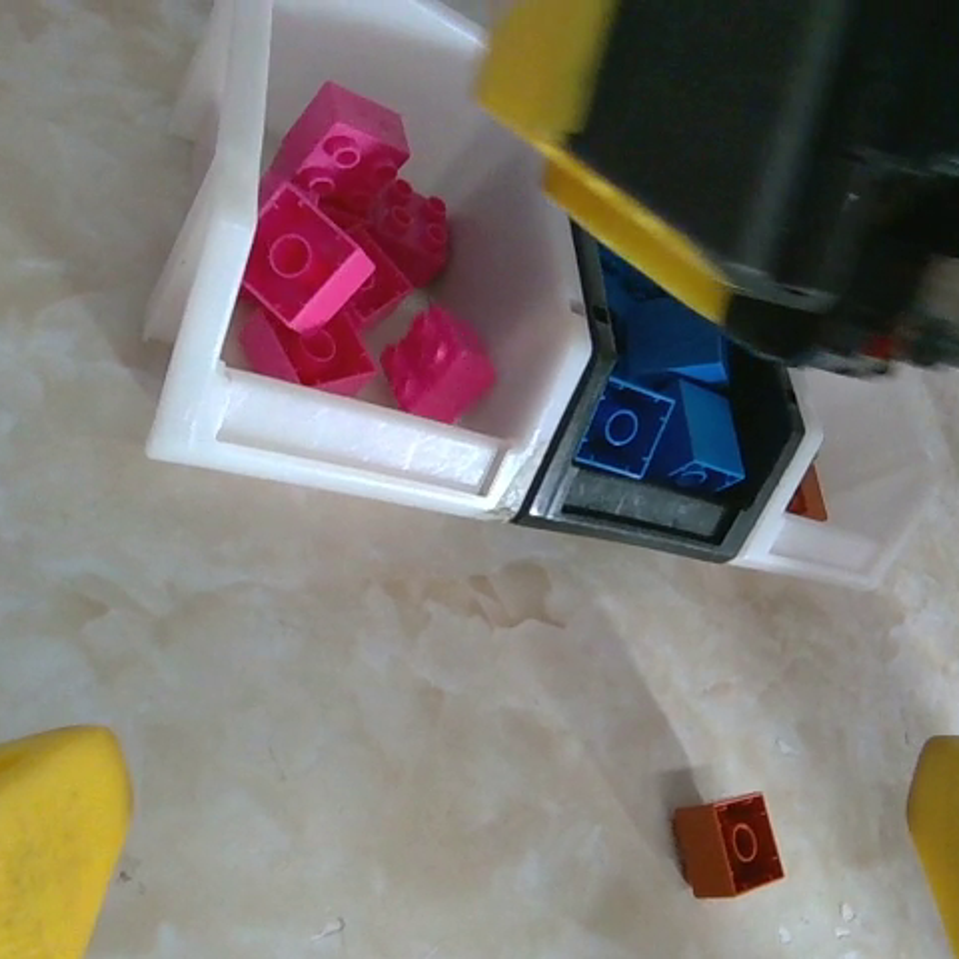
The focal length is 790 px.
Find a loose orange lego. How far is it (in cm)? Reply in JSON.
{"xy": [726, 846], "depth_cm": 28.7}
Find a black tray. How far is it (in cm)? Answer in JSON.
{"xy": [656, 524], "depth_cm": 31.5}
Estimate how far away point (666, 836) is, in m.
0.297
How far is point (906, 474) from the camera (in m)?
0.403
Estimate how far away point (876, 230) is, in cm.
14.4
